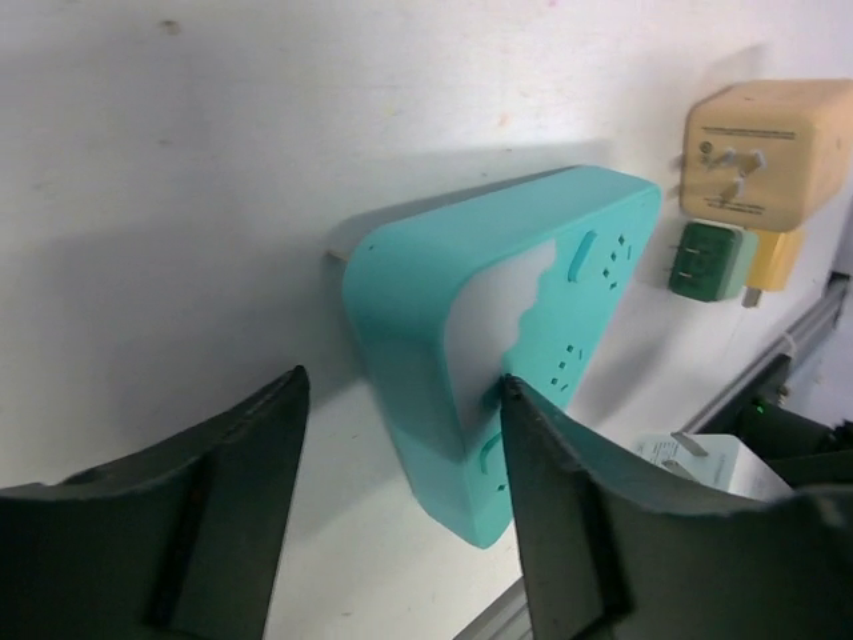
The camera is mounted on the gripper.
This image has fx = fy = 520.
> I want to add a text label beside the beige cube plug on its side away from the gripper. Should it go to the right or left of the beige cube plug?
Right.
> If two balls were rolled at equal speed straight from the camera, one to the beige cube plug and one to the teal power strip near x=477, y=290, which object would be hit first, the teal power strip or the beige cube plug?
The teal power strip.
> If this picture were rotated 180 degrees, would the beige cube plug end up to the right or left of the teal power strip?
Left.
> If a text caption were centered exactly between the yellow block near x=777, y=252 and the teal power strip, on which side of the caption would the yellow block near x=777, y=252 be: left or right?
Right.
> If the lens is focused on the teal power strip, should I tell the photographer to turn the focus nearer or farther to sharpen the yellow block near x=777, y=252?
Farther.
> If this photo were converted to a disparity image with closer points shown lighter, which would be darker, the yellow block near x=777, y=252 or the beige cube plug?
The yellow block.
